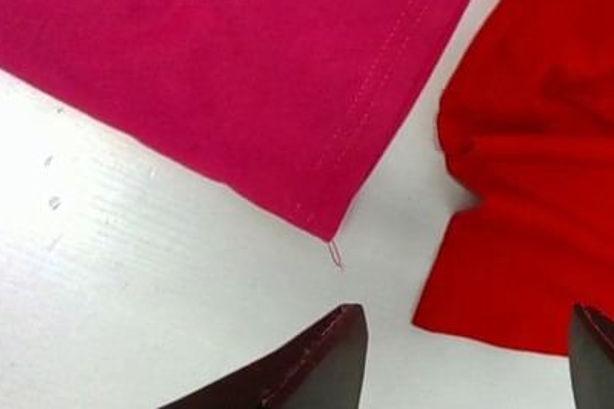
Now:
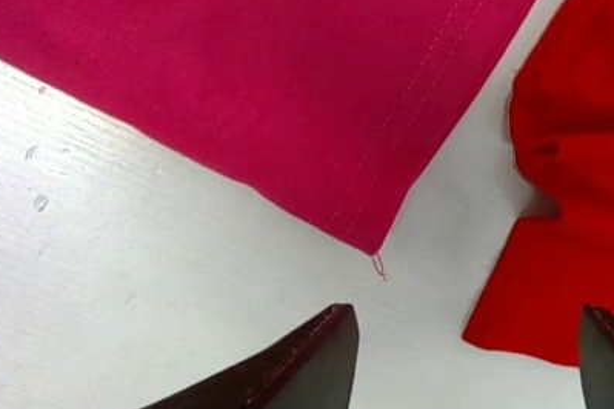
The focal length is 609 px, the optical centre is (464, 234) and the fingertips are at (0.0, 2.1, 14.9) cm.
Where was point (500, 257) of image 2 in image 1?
[441, 249]
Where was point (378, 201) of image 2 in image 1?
[333, 197]
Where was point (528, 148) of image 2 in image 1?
[454, 151]
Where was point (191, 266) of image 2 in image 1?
[177, 257]
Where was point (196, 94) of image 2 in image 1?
[183, 112]
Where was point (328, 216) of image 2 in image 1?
[291, 208]
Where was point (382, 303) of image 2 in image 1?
[340, 290]
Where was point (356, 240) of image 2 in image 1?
[314, 229]
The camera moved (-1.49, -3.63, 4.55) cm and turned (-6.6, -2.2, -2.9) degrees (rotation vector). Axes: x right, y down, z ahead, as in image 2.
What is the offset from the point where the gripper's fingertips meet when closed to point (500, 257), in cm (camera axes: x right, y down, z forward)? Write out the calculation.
In image 1: (441, 249)
Lens distortion: small
Without the rotation = (441, 249) rotated by (6.6, 2.2, 2.9) degrees = (465, 178)
Parallax in y = 178 - 257 = -79 px
Pixels from centre = 178 - 234 = -56 px
Depth = (focal length * move down - pixels from centre * move ahead) / parallax = (609 * (-3.63) - (-56) * 4.55) / (-79) = (-2210.67 - (-254.8)) / (-79) = -1955.87 / (-79) = 24.8 cm
Right of the camera = (x - centre x) * depth / focal length = (500 - 464) * 24.8 / 609 = 1.5 cm
Down from the camera = (y - centre y) * depth / focal length = (257 - 234) * 24.8 / 609 = 0.9 cm
Offset = (right, down, depth) - fingertips = (1.5, 0.9, 24.8) - (0.0, 2.1, 14.9) = (1.5, -1.2, 9.9) cm
Between the fingers? no
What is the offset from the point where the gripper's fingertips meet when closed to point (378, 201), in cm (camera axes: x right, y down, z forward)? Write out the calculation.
In image 1: (333, 197)
Lens distortion: small
Without the rotation = (333, 197) rotated by (6.6, 2.2, 2.9) degrees = (359, 120)
Parallax in y = 120 - 201 = -81 px
Pixels from centre = 120 - 234 = -114 px
Depth = (focal length * move down - pixels from centre * move ahead) / parallax = (609 * (-3.63) - (-114) * 4.55) / (-81) = (-2210.67 - (-518.7)) / (-81) = -1691.97 / (-81) = 20.9 cm
Right of the camera = (x - centre x) * depth / focal length = (378 - 464) * 20.9 / 609 = -3.0 cm
Down from the camera = (y - centre y) * depth / focal length = (201 - 234) * 20.9 / 609 = -1.1 cm
Offset = (right, down, depth) - fingertips = (-3.0, -1.1, 20.9) - (0.0, 2.1, 14.9) = (-3.0, -3.2, 6.0) cm
Between the fingers? no
